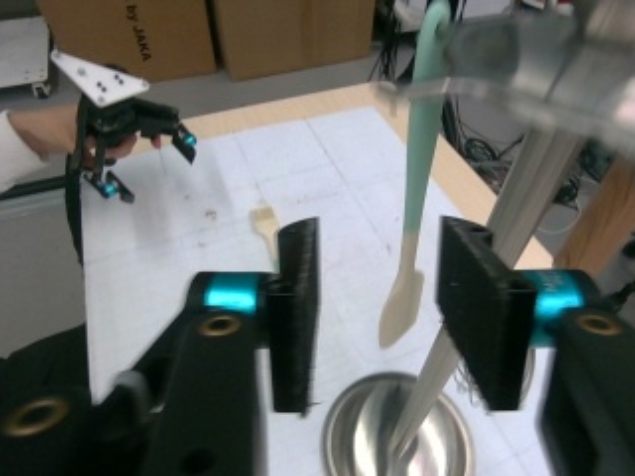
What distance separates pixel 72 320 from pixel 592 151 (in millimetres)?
1839

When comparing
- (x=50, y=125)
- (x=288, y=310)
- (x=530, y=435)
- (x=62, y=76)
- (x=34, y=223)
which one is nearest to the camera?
(x=288, y=310)

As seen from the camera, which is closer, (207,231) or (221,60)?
(207,231)

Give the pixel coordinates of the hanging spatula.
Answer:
[407, 258]

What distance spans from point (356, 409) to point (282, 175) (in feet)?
1.206

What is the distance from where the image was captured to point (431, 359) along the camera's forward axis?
265 mm

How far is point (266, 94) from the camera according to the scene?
1.970m

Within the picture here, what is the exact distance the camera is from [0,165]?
0.529m

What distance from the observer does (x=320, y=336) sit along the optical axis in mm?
492

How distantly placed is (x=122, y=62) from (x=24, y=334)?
48.68 inches

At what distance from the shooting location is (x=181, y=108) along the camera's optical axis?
189.2 cm

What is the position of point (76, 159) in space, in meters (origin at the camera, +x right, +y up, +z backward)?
(-0.260, 0.085, -0.475)

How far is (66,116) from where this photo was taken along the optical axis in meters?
0.518

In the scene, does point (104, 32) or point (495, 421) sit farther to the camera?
point (104, 32)

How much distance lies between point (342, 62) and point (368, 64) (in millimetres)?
130

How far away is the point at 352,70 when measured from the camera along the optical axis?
2.116 meters

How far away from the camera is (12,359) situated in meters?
0.612

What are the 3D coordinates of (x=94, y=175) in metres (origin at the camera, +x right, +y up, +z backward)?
(-0.245, 0.069, -0.483)
